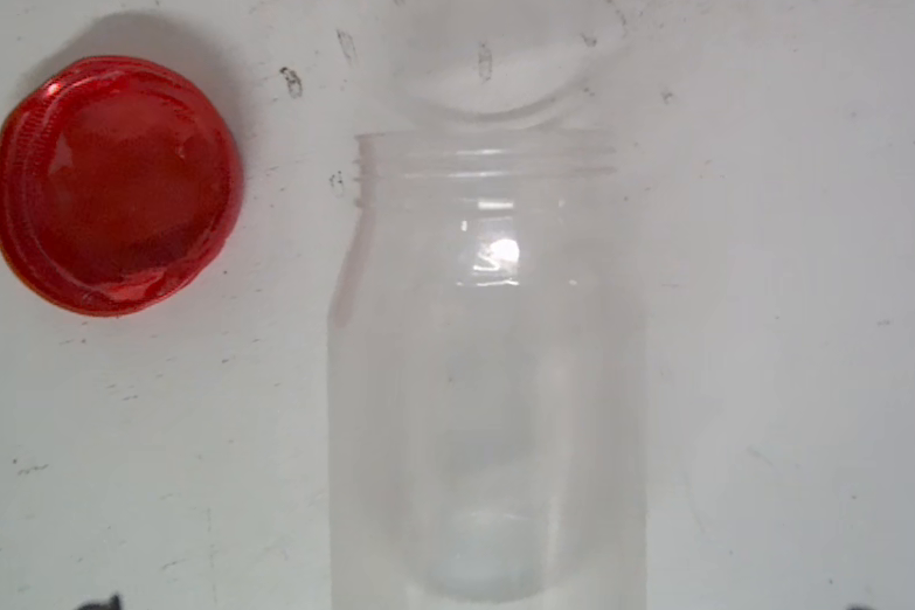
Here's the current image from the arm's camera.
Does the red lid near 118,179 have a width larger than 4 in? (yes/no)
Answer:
No.
